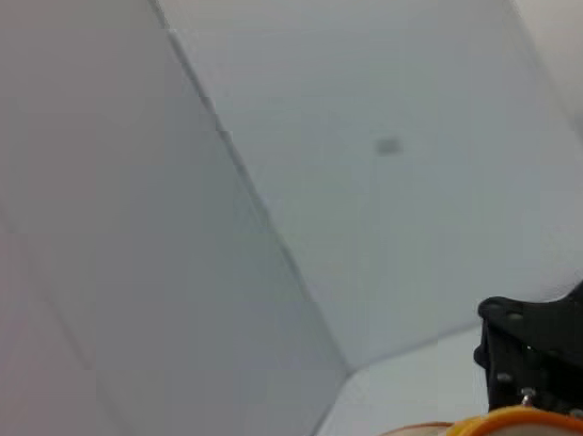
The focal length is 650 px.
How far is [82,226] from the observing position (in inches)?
24.72

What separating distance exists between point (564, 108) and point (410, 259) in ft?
0.875

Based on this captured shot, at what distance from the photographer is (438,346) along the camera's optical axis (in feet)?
2.816

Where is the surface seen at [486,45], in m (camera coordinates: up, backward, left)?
(0.208, -0.785, -0.233)

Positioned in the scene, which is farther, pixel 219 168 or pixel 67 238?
pixel 219 168

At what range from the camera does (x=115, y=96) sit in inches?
30.12

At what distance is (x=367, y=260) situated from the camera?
89.7 centimetres

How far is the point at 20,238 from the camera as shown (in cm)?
56.0

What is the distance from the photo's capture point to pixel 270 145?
0.913 m

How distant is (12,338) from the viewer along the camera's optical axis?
0.509 m

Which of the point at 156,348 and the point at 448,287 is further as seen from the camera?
the point at 448,287

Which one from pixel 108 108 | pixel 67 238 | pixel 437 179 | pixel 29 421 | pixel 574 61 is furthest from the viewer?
pixel 574 61

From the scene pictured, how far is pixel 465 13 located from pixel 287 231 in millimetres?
371

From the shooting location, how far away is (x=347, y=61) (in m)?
0.849

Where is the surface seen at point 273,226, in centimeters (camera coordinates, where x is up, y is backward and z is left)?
(-1.2, -93.7, 2.5)

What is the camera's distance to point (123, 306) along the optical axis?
623 millimetres

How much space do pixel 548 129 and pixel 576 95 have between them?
3.862ft

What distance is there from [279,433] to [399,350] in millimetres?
244

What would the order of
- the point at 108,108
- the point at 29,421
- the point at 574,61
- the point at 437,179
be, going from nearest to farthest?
the point at 29,421 < the point at 108,108 < the point at 437,179 < the point at 574,61

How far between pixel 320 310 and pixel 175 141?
32.0cm

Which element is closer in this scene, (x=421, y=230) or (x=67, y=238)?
(x=67, y=238)

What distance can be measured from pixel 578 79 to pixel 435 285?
121.9 centimetres

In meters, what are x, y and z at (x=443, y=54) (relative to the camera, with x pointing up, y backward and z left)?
(0.201, -0.805, -0.187)
